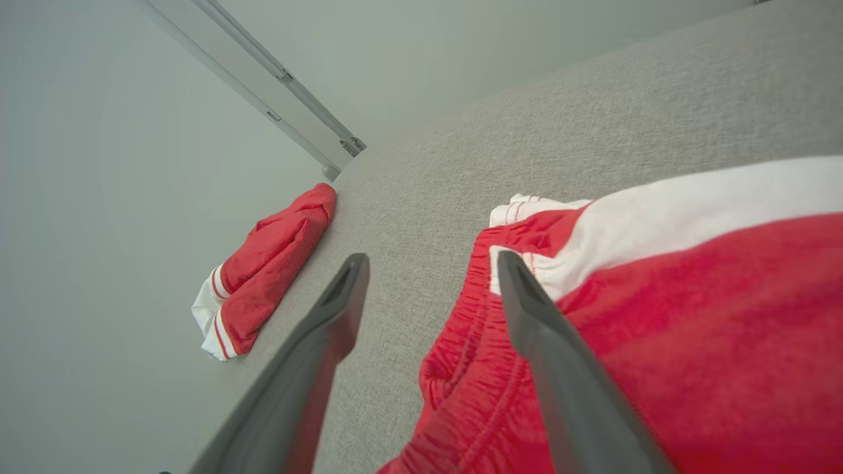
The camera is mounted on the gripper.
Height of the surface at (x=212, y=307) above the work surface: 2.9 centimetres.
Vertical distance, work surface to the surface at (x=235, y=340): 0.0 centimetres.
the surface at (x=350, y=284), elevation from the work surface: 9.3 centimetres.
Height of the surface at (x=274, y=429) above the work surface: 10.3 centimetres.
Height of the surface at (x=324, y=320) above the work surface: 9.7 centimetres.
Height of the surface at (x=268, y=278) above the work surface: 1.9 centimetres.
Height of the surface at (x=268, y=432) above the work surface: 10.3 centimetres.
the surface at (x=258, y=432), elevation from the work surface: 10.5 centimetres.
